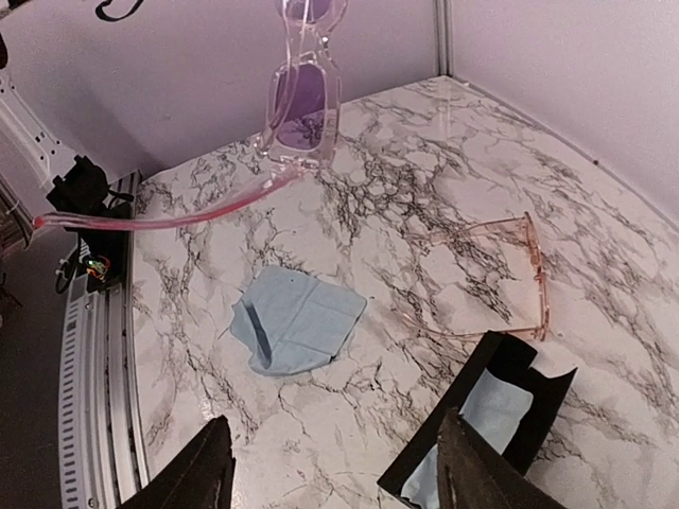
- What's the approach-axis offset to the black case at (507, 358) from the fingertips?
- About 15.6 cm
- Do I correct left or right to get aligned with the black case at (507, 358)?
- Right
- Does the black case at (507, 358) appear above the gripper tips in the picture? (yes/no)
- Yes
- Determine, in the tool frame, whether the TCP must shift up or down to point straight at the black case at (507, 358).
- Down
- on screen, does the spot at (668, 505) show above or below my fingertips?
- Below
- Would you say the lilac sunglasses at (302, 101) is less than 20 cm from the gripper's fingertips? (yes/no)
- Yes
